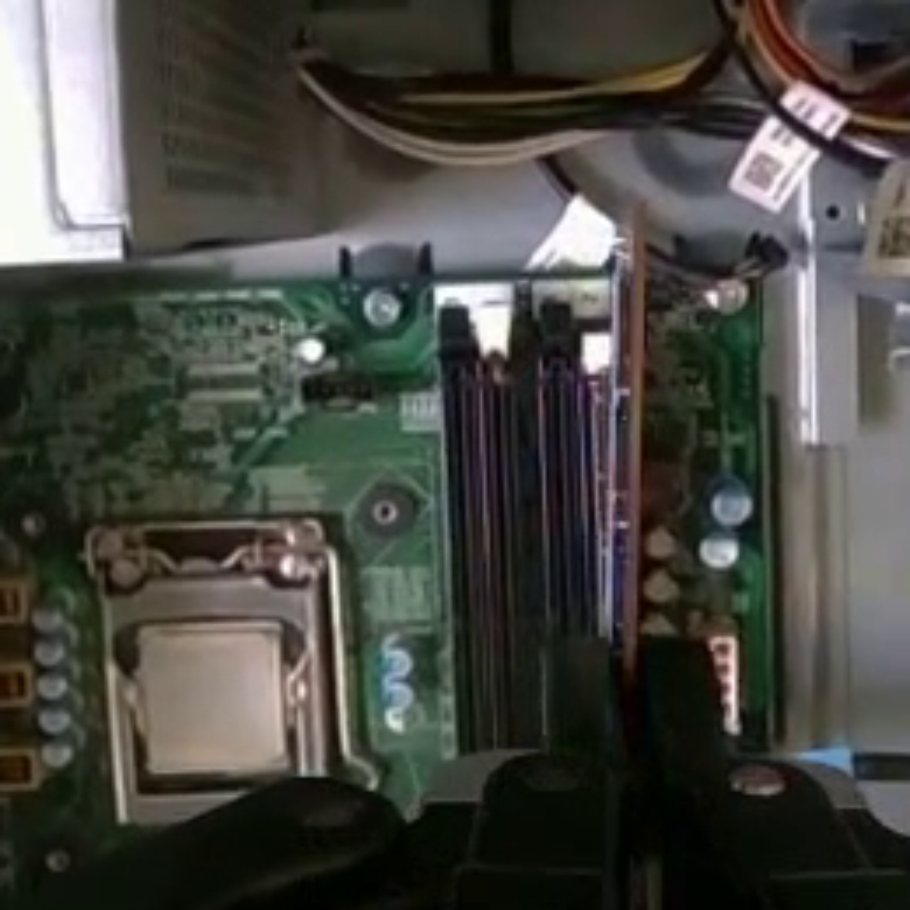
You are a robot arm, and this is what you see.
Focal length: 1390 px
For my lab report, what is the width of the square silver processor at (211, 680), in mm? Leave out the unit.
33

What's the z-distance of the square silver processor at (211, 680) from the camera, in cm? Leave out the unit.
29.2

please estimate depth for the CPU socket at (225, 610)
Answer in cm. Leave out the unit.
29.2

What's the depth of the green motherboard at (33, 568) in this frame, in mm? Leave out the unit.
295

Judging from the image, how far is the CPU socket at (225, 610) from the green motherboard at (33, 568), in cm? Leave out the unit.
4.3

